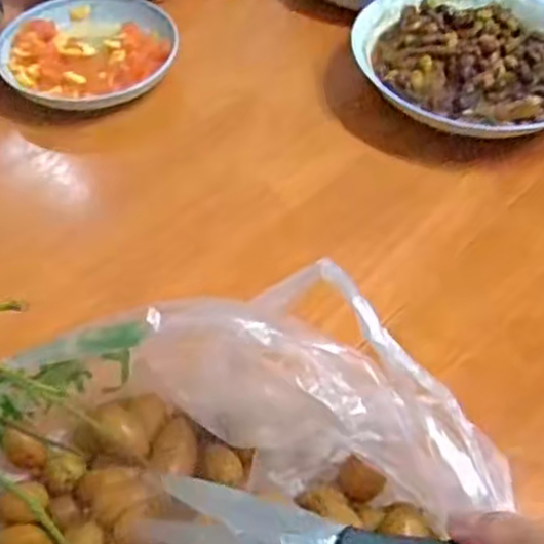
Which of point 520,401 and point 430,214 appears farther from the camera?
point 430,214

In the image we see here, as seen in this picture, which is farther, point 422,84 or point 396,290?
point 422,84

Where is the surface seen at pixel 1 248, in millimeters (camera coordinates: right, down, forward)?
(-187, -16, 493)

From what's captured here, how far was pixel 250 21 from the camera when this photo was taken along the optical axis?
2.223ft

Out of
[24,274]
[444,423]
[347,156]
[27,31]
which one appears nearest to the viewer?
[444,423]

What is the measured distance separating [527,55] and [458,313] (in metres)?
0.251

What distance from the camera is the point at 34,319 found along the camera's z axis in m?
0.458

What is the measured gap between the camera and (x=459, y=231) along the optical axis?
51.7cm

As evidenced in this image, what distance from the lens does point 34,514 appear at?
1.202ft

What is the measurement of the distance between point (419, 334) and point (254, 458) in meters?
0.139

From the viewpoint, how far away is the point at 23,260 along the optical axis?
1.606ft

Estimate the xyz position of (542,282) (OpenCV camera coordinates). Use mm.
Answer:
(174, 6, 489)

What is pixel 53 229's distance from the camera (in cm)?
51.3

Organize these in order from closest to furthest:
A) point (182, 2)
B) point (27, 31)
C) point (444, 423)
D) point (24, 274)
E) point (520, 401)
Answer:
point (444, 423) < point (520, 401) < point (24, 274) < point (27, 31) < point (182, 2)

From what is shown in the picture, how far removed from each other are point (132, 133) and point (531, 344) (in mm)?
336

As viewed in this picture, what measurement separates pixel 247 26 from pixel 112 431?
431 mm

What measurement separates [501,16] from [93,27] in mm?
355

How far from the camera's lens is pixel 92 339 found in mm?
347

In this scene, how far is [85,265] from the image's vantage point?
0.493m

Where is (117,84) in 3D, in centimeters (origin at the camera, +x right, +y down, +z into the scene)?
(-12.6, -15.3, 58.0)

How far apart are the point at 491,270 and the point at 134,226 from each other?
9.68 inches

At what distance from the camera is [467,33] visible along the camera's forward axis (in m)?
0.607
